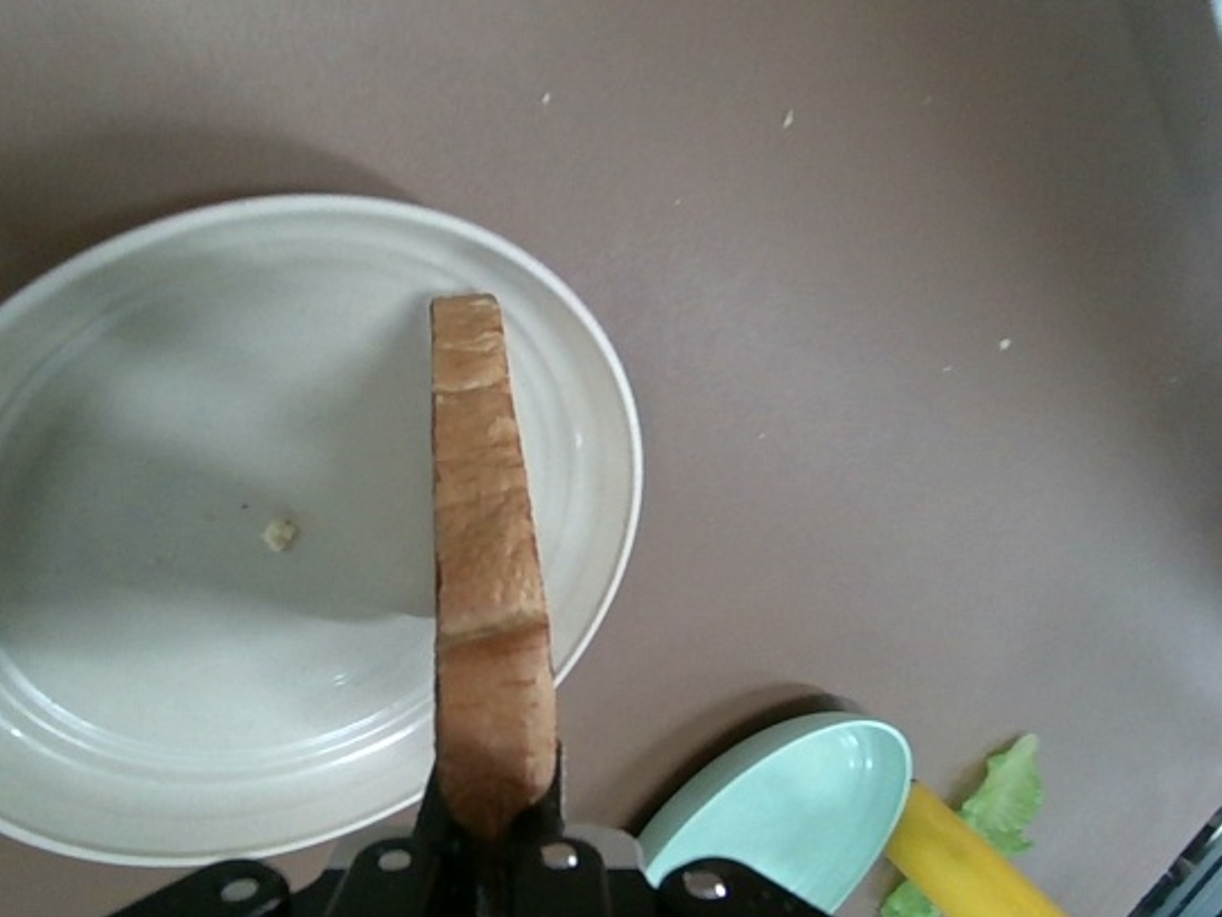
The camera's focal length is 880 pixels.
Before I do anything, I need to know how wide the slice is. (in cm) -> 1.8 centimetres
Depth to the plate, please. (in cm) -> 21.9 centimetres
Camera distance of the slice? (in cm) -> 14.8 centimetres
